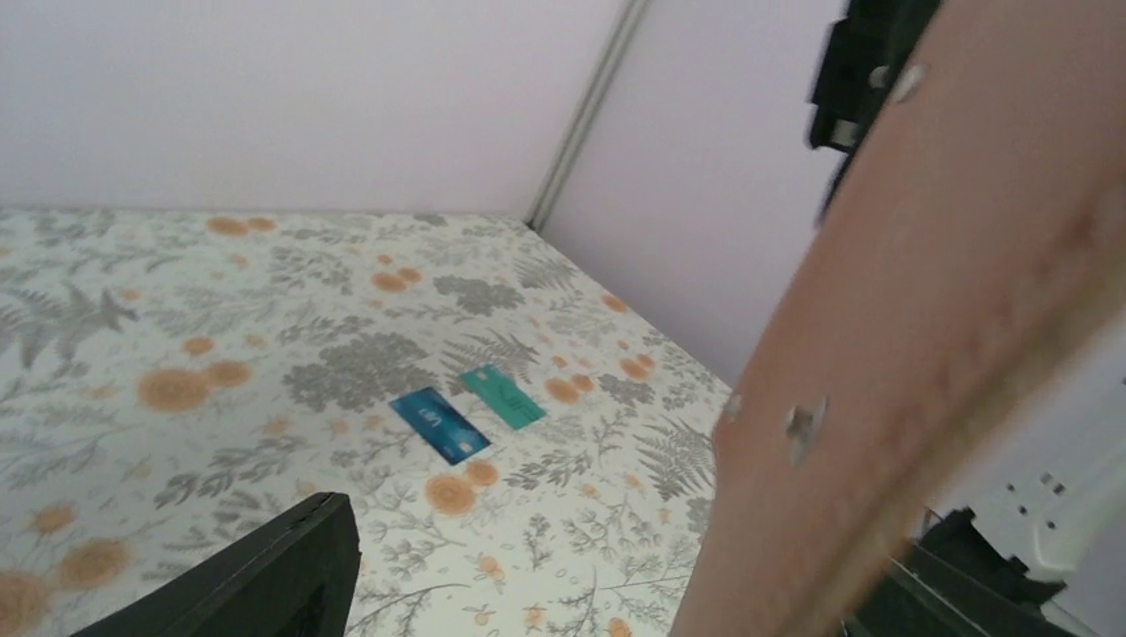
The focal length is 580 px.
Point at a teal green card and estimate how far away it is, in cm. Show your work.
Pixel: (482, 378)
Edges: (474, 369), (532, 423)
Size in pixels = √((532 − 474)² + (423 − 369)²) = 79 px
Real size ≈ 8.4 cm
Distance from the camera = focal length × real size / size in pixels = 580 × 8.4 / 79 = 61.7 cm
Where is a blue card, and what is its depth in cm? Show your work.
Pixel: (432, 417)
Edges: (408, 394), (473, 455)
Size in pixels = √((473 − 408)² + (455 − 394)²) = 89 px
Real size ≈ 8.4 cm
Distance from the camera = focal length × real size / size in pixels = 580 × 8.4 / 89 = 54.7 cm
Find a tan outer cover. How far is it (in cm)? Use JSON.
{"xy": [959, 282], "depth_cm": 6.8}
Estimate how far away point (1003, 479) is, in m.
0.449
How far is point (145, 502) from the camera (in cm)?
34.7
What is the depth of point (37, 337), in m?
0.409
